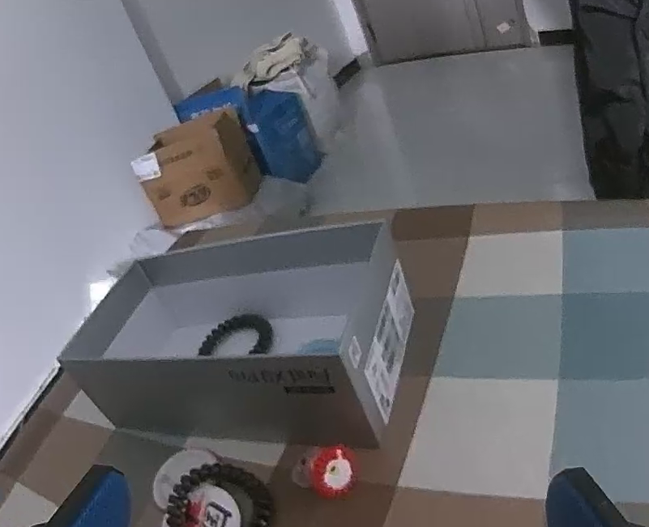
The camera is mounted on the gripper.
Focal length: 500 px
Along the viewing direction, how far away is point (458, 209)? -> 14.1 inches
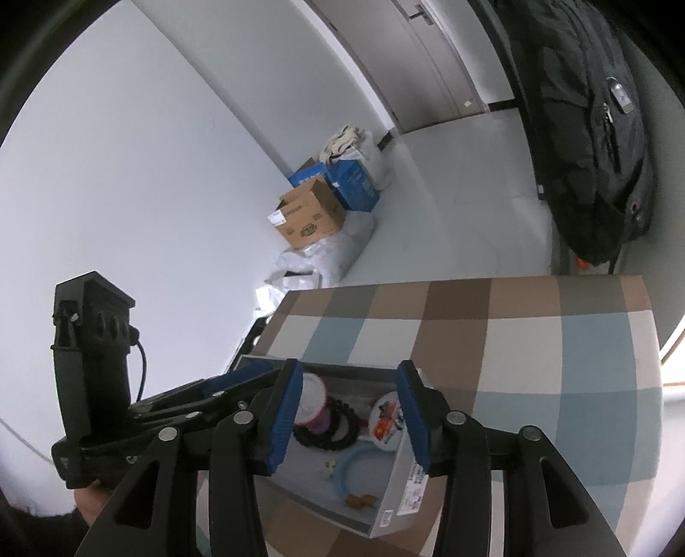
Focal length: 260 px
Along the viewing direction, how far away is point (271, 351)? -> 12.6 inches
